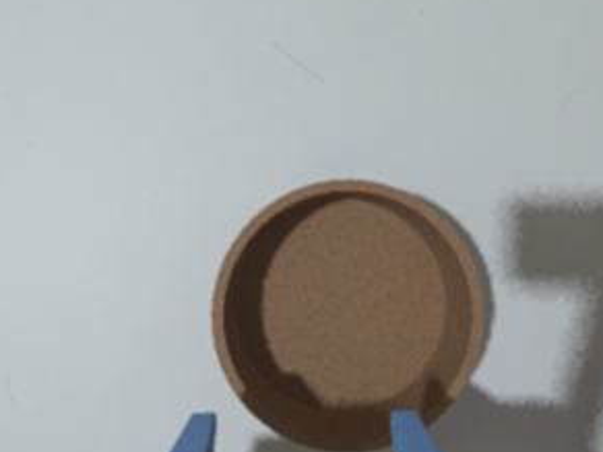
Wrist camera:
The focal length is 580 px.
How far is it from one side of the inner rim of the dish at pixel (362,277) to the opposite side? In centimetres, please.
7.6
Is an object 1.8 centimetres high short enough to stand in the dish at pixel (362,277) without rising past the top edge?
yep
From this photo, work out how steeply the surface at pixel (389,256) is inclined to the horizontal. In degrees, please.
0
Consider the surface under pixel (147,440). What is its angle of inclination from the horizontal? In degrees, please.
0
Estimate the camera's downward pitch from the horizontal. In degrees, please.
89
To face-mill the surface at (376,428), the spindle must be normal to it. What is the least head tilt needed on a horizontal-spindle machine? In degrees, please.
2
